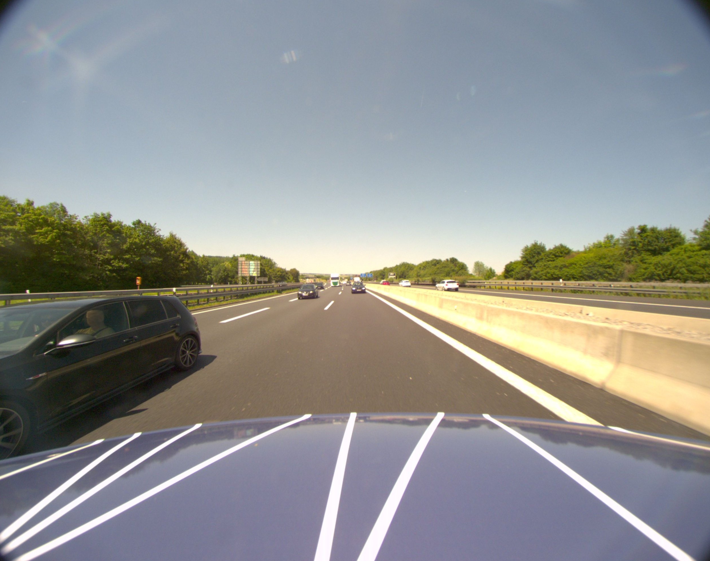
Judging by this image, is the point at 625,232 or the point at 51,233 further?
the point at 625,232

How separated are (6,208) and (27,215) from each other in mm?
1828

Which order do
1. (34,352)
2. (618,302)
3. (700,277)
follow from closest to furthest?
(34,352) < (618,302) < (700,277)

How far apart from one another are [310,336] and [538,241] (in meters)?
74.2

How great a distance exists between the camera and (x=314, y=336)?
795 cm

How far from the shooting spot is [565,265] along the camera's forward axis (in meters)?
53.6

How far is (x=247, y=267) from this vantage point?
7098cm

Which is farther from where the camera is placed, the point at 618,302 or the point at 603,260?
the point at 603,260

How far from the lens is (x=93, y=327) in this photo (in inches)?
126

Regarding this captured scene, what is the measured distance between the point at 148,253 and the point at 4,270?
15421 mm

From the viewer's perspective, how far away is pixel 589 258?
163ft

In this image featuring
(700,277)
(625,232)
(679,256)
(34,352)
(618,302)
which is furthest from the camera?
(625,232)

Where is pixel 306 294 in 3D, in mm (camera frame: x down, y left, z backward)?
(1358, 4543, -23985)

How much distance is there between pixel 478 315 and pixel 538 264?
67.5m

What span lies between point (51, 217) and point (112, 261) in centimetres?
819

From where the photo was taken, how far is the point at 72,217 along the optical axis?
35987 mm

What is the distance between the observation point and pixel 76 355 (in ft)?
9.61

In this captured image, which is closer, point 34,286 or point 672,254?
point 34,286

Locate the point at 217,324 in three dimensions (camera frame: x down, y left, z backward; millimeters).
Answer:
(1913, 5958, -11113)

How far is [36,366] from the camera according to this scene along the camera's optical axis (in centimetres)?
259

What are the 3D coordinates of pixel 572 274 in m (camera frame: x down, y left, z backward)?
(-1.18, -43.15, -51.57)

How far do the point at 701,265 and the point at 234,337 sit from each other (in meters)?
56.4

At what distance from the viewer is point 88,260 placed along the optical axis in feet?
130
